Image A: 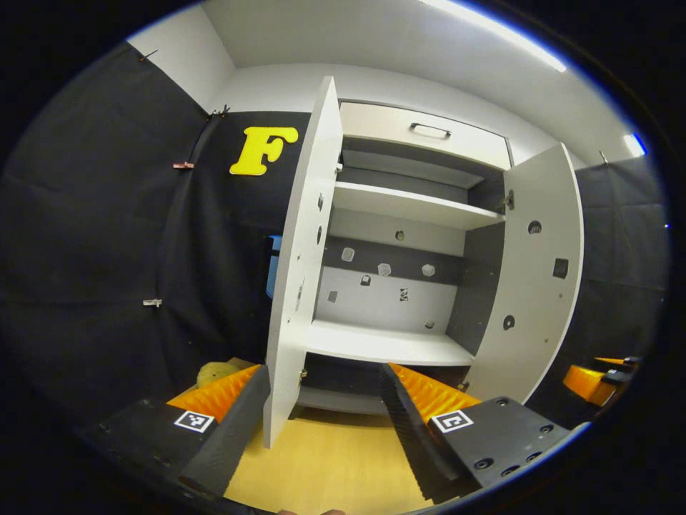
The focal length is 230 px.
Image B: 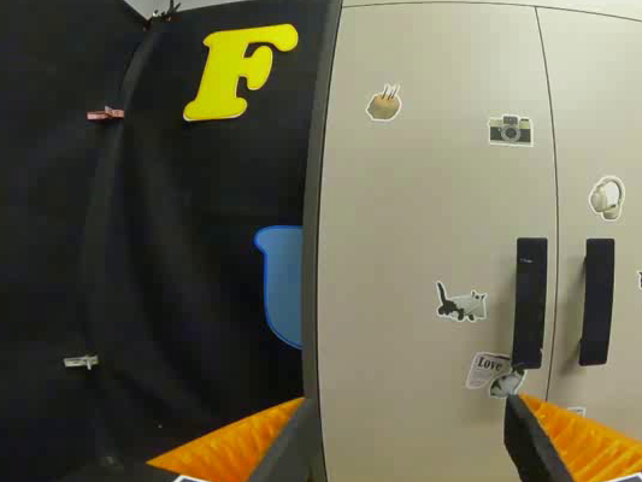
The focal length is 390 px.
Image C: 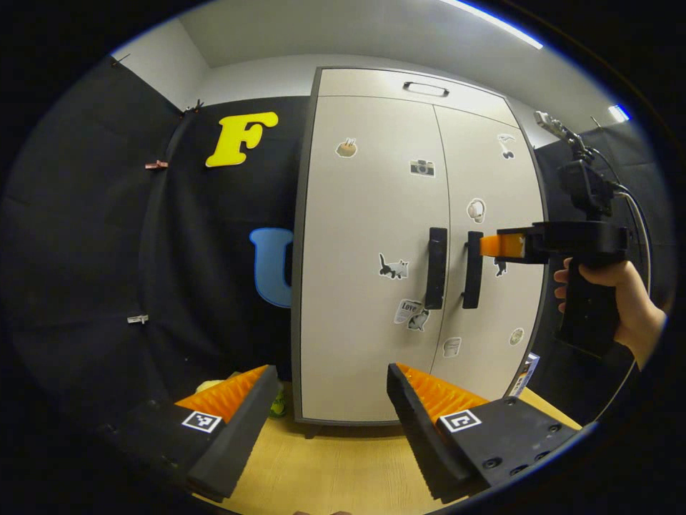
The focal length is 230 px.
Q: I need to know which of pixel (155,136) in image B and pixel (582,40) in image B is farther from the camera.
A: pixel (155,136) in image B
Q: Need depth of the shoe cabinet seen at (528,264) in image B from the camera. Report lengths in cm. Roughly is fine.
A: approx. 31 cm
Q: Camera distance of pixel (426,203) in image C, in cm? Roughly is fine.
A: approx. 37 cm
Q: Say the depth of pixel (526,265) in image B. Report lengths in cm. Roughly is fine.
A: approx. 31 cm
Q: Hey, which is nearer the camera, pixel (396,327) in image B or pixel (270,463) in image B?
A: pixel (270,463) in image B
